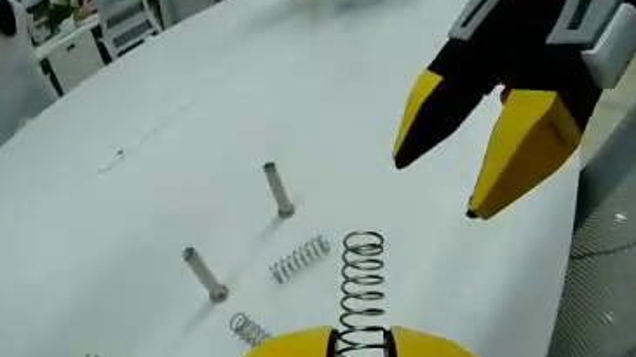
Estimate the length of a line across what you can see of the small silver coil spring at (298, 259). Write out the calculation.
Actual size ≈ 5.3 cm
Endpoints: (273, 276), (326, 242)
Size in pixels = sqrt((326 - 273)^2 + (276 - 242)^2) = 63 px
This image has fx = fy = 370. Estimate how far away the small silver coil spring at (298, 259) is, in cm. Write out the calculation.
Depth = focal length * actual size / size in pixels = 370 * 5.3 / 63 = 31.1 cm
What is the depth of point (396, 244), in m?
0.297
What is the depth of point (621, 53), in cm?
10.2
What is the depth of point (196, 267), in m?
0.242
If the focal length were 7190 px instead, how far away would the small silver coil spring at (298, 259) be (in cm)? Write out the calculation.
Depth = focal length * actual size / size in pixels = 7190 * 5.3 / 63 = 604.9 cm
